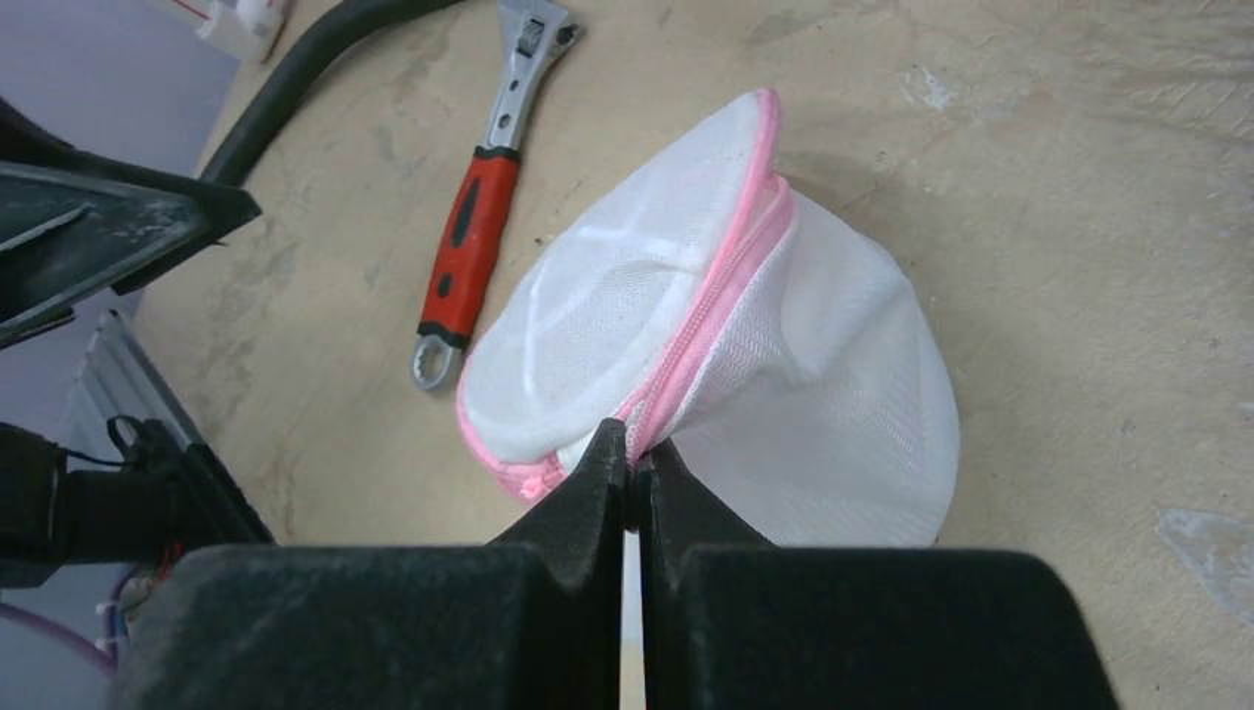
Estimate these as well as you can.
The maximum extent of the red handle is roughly 11 centimeters.
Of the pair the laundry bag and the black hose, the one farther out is the black hose.
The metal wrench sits 34 centimeters from the camera.
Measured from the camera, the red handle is 33 centimeters away.
